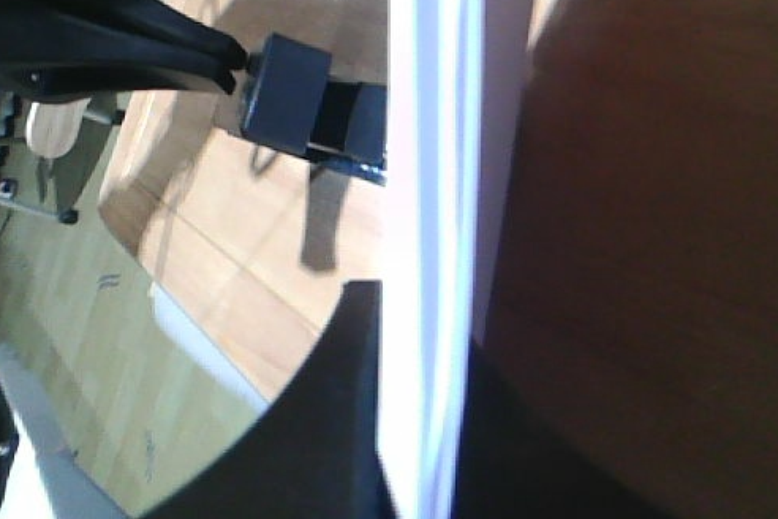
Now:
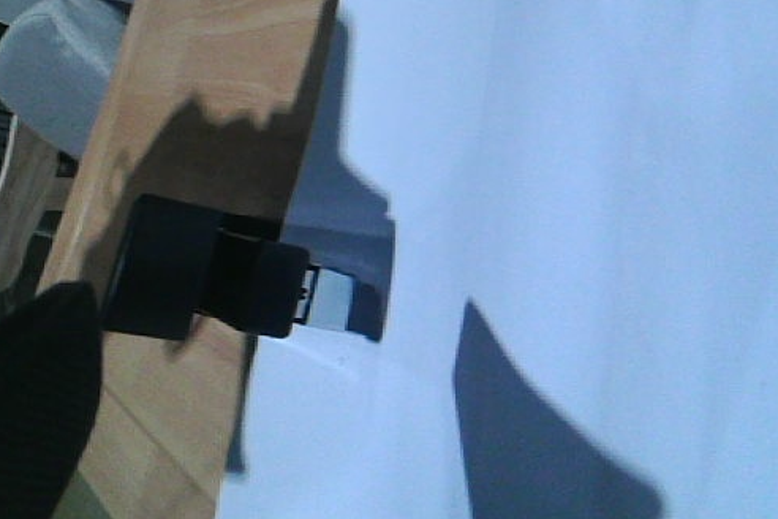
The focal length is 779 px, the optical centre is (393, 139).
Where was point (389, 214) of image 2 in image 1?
hidden
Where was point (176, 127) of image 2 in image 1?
[250, 0]
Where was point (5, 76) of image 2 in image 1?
out of view
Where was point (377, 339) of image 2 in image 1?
hidden
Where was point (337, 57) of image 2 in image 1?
out of view
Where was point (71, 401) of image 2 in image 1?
on the gripper
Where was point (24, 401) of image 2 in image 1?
on the gripper
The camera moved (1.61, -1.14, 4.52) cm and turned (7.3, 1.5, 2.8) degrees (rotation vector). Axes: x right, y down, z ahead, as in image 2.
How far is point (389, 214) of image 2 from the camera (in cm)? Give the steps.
Same point in image 1: hidden, so can't triangulate
Depth ~ 25.0 cm
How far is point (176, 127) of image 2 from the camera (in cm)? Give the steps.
Same point in image 1: (250, 0)
Lens distortion: small
With the camera's turn undone = (250, 0) rotated by (-7.3, -1.5, -2.8) degrees = (227, 108)
Disparity in x = 227 - 176 = 51 px
Pixels from centre = 227 - 393 = -166 px
Depth = (focal length * move right - pixels from centre * move ahead) / disparity = (779 * 1.61 - (-166) * 4.52) / 51 = (1254.19 - (-750.32)) / 51 = 2004.51 / 51 = 39.3 cm
